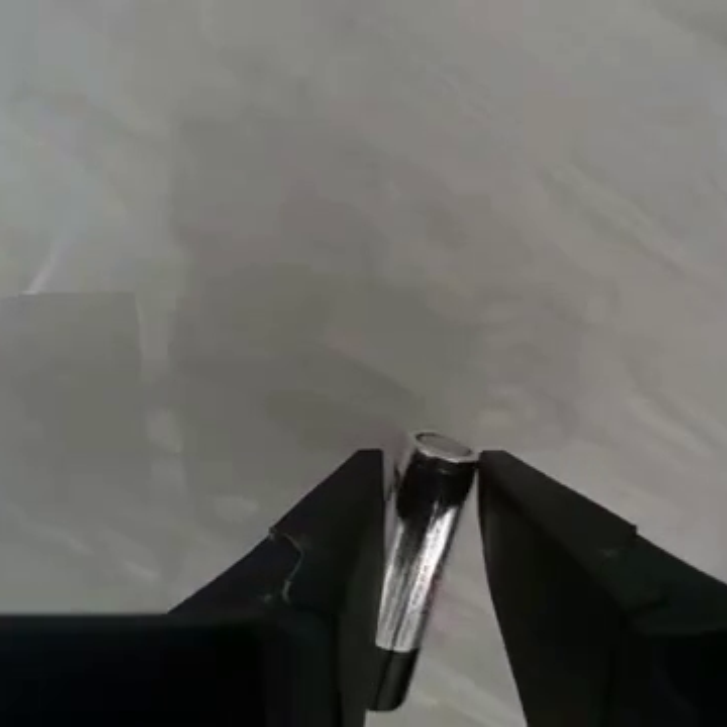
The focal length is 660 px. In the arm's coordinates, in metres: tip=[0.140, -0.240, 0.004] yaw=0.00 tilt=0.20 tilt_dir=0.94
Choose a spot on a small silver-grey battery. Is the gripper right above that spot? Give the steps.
Small silver-grey battery: at (427, 505)
Where the gripper would land: (430, 477)
Error right in the picture ≈ -0.001 m
Error up in the picture ≈ -0.005 m
Picture right, in the arm's axes = (cos(yaw), sin(yaw)) = (cos(0.00), sin(0.00)) = (1.000, 0.000)
Picture up, in the arm's axes = (-sin(yaw), cos(yaw)) = (0.000, 1.000)
Move = error right * picture right + error up * picture up = -0.001 * (1.000, 0.000) + (-0.005) * (0.000, 1.000) = (-0.001, -0.005) m
Target = tip + move = (0.140, -0.240) + (-0.001, -0.005) = (0.139, -0.245) m
Length of the move = sqrt((-0.001)^2 + (-0.005)^2) = 0.005 m
Lined up (within 0.02 m)? 0.005 < 0.02, so yes
